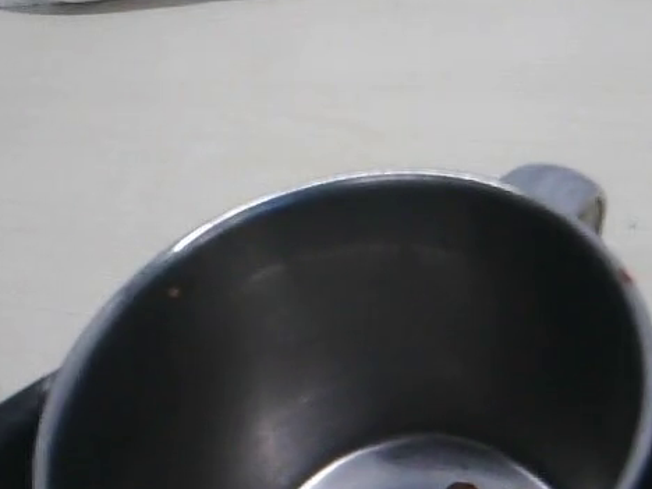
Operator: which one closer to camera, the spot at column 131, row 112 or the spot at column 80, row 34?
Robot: The spot at column 131, row 112
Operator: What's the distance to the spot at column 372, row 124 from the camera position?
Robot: 0.322 metres
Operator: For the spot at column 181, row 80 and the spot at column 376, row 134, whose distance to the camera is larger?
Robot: The spot at column 181, row 80
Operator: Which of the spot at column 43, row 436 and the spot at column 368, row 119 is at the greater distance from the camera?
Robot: The spot at column 368, row 119
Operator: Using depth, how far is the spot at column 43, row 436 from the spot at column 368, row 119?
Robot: 0.253 metres
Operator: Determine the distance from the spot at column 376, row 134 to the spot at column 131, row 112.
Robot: 0.153 metres
